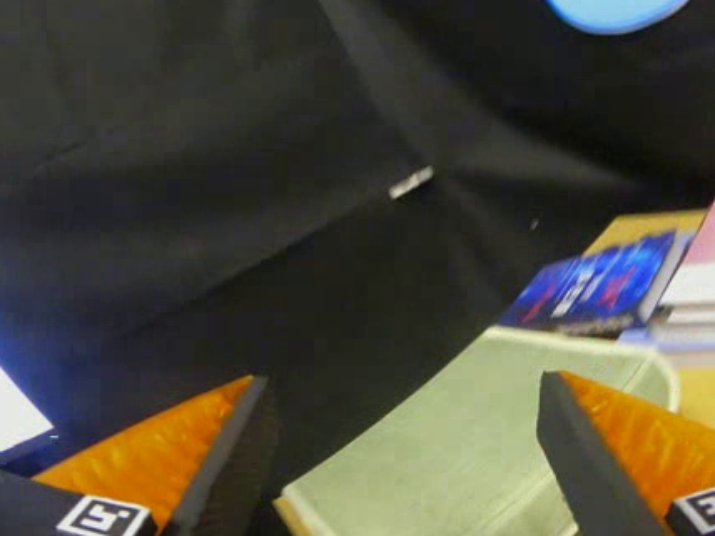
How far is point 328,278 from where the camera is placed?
1.125 meters

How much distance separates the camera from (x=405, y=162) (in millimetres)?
1208

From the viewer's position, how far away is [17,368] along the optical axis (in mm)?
870

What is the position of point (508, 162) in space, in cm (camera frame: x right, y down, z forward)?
(31.9, -24.9, 110.5)

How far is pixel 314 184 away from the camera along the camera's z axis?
3.702 feet

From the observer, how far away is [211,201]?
1043mm

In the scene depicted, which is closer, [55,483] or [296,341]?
[55,483]

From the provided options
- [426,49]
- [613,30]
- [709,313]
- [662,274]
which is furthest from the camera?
[426,49]

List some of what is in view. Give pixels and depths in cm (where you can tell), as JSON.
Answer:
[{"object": "blue book", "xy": [603, 284], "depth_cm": 65.4}, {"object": "pale translucent storage box", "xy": [445, 498]}]

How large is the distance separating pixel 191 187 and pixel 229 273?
202 millimetres

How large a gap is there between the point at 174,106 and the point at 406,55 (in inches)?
20.36

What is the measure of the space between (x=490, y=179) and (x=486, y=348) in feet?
2.419

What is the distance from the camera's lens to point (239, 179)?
42.02 inches

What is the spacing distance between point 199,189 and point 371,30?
0.552m

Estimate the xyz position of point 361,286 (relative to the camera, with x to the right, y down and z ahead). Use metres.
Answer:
(0.008, 0.045, 1.151)

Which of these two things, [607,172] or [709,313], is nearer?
[709,313]

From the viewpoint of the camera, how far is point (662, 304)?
50.5 cm

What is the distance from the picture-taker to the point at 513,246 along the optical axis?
47.19 inches
